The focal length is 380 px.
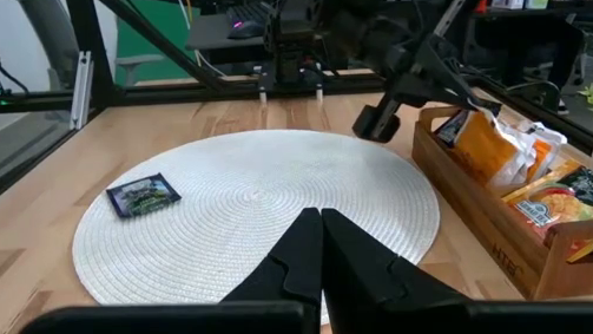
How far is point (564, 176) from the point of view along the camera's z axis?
0.318m

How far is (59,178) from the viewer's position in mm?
482

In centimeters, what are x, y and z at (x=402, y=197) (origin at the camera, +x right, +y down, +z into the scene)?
(11.3, 3.3, 41.3)

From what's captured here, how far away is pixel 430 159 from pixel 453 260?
5.60 inches

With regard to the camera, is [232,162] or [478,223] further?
[232,162]

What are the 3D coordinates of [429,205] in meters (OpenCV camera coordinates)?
(0.137, 0.040, 0.398)

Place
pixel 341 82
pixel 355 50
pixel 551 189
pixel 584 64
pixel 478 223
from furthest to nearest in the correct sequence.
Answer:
pixel 584 64 → pixel 341 82 → pixel 355 50 → pixel 478 223 → pixel 551 189

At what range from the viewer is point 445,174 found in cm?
40.8

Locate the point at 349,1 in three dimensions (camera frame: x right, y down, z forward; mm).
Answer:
(60, -188, 431)

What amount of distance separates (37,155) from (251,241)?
0.382 meters

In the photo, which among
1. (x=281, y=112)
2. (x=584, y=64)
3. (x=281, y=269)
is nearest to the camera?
(x=281, y=269)

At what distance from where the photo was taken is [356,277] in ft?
0.225

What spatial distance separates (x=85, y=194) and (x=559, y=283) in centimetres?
47.2

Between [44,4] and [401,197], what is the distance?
2.054 metres

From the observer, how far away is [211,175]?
0.473 meters

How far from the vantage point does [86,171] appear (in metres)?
0.496

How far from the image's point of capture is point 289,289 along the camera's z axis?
0.062 metres

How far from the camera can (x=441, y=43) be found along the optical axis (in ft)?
1.215

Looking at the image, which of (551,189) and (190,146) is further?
(190,146)

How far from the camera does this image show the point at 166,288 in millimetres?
310

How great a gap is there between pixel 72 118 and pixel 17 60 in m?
2.547

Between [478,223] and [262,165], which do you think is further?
[262,165]

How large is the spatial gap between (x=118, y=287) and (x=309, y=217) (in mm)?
274
